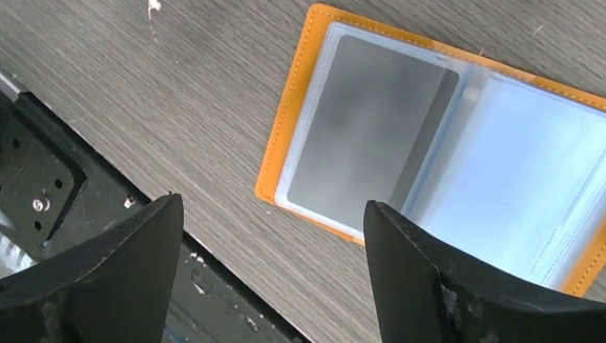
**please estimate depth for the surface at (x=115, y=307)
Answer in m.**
0.09 m

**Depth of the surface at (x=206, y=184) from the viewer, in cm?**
26 cm

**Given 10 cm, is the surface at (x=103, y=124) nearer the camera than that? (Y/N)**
N

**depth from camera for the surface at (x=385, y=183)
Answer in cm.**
21 cm

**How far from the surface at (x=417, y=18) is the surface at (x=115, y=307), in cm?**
17 cm

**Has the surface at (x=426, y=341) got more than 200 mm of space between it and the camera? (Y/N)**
N

